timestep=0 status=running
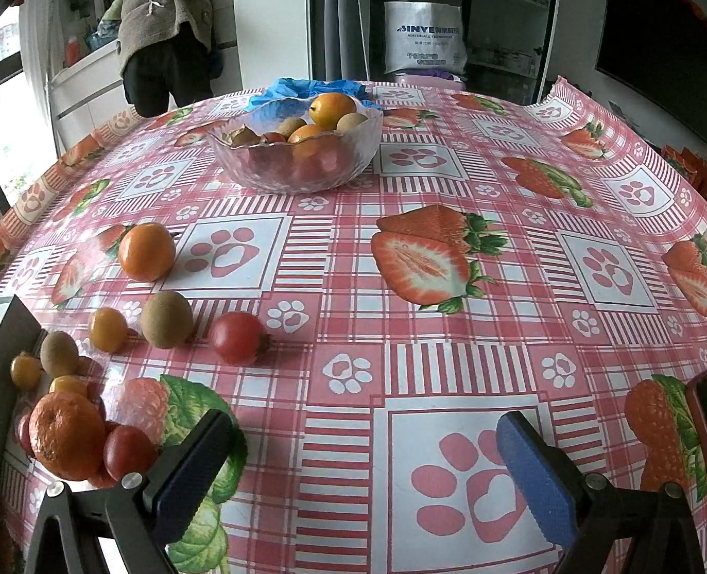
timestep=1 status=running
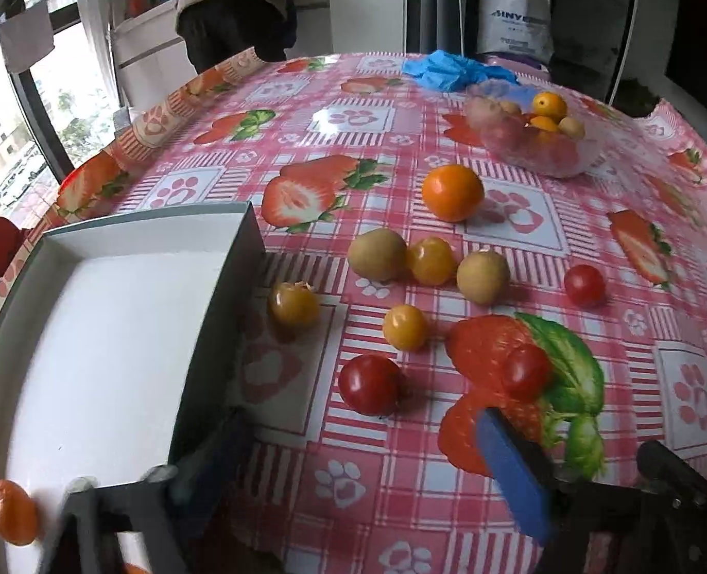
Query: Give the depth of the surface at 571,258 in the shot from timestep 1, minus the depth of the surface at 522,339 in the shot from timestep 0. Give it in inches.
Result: 1.1
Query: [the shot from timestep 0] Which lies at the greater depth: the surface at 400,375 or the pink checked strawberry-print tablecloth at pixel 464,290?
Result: pink checked strawberry-print tablecloth at pixel 464,290
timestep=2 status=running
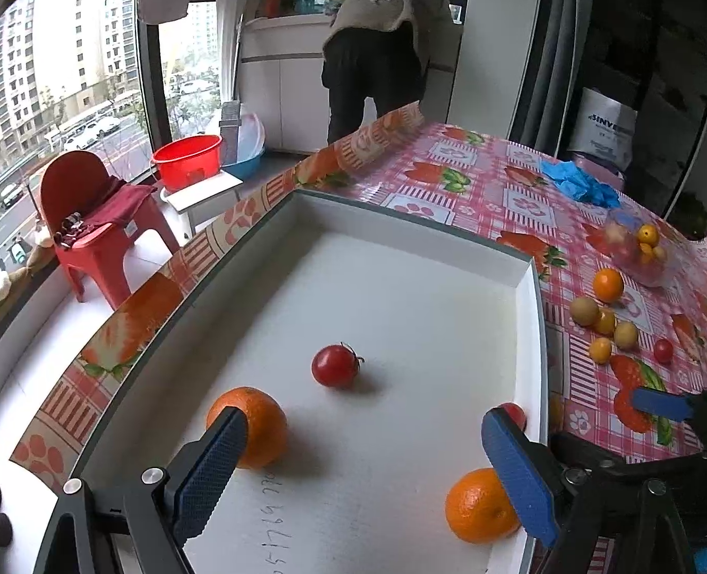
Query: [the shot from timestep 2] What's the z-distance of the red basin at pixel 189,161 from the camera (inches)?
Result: 44.7
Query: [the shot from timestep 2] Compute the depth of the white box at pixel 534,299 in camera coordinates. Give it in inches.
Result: 7.5
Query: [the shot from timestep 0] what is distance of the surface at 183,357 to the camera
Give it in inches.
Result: 5.0
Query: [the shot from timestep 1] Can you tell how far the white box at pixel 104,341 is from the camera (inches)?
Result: 5.5
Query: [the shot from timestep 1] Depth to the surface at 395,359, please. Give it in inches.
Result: 5.1
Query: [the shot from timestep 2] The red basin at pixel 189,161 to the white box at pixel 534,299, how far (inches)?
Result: 53.3
